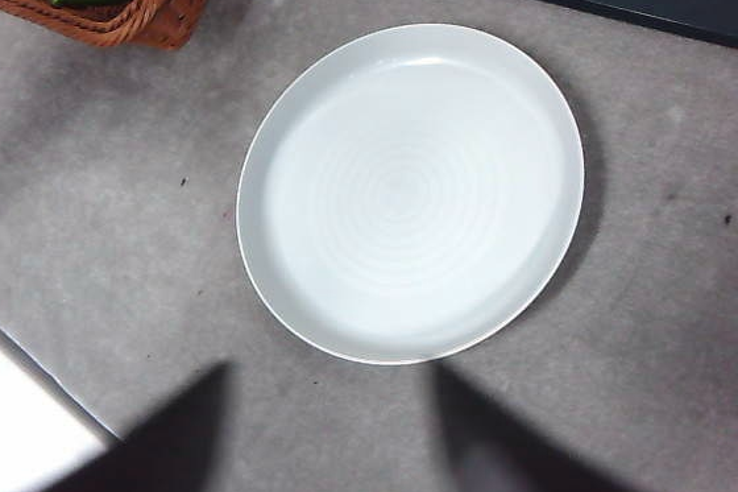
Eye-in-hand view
**Question:** 10 centimeters: is the plate at (x=411, y=189) wider than that?
**Answer:** Yes

**Question:** Can you tell how far the plate at (x=411, y=189) is from the camera? Tell me briefly.
**Answer:** 32.0 centimeters, roughly.

